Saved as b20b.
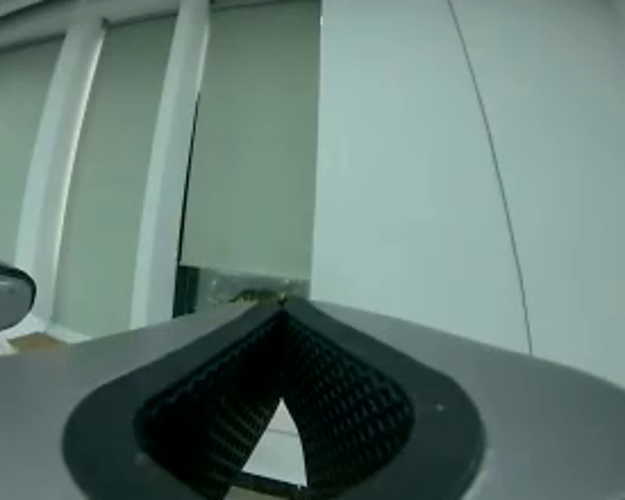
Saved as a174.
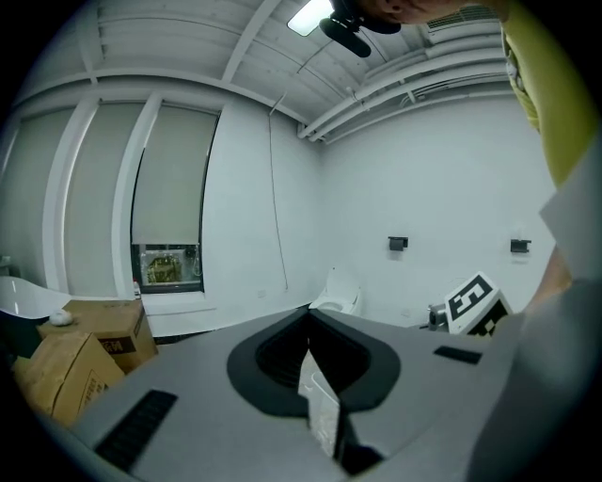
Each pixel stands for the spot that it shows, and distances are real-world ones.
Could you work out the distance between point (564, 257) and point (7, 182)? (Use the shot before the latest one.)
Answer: Roughly 3.26m.
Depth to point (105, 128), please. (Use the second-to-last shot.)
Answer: Roughly 1.78m.
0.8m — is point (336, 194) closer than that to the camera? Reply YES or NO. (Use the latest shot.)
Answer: NO
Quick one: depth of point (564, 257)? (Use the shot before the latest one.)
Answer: It's roughly 1.26m from the lens.
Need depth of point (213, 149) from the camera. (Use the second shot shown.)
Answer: I'd say 1.14m.
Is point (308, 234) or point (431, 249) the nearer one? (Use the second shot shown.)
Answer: Point (431, 249) is the nearer one.
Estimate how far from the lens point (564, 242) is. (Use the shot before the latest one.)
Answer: Approximately 1.26m.
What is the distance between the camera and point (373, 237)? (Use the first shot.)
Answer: I'd say 1.40m.
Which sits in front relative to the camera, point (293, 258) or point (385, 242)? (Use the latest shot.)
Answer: It's point (385, 242).
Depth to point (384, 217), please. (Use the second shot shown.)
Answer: The camera is 1.39m from point (384, 217).
